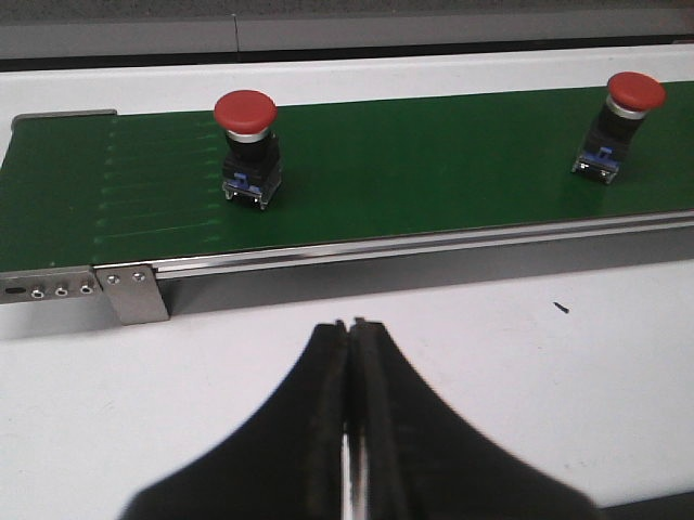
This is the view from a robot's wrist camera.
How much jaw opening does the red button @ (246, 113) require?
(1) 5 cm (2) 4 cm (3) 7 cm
(2)
